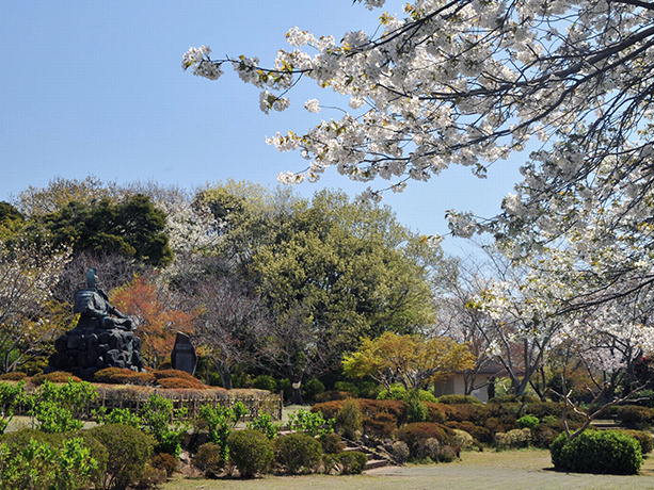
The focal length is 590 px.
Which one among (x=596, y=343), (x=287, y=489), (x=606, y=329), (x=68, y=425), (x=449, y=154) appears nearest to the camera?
(x=449, y=154)

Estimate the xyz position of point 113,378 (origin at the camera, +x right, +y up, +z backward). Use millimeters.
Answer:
(-5893, -3698, -16186)

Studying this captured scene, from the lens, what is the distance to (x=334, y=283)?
106 ft

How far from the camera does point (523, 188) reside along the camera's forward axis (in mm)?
6714

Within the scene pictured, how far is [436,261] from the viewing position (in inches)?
1390

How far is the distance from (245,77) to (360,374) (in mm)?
20995

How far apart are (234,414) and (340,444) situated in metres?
3.61

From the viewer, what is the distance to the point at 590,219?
9.04m

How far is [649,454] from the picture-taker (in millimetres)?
19070

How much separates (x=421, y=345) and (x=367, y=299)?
7657mm

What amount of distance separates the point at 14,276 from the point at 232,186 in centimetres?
1952

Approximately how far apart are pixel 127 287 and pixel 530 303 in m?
23.1

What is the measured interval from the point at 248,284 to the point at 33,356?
1255 centimetres

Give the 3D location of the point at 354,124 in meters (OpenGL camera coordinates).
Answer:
(0.32, 1.41, -6.86)

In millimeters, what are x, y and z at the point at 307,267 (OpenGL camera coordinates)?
(-1056, -1260, -32242)

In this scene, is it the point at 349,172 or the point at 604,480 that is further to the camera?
the point at 604,480

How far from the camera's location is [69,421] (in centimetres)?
890

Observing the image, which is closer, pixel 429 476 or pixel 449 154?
pixel 449 154

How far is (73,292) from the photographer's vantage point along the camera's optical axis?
93.7 ft

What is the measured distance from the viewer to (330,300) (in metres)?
31.3

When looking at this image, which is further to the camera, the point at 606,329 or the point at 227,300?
the point at 227,300

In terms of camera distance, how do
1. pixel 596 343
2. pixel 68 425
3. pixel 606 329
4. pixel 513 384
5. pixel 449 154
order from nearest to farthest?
1. pixel 449 154
2. pixel 68 425
3. pixel 606 329
4. pixel 596 343
5. pixel 513 384

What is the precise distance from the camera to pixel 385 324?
31.6 meters
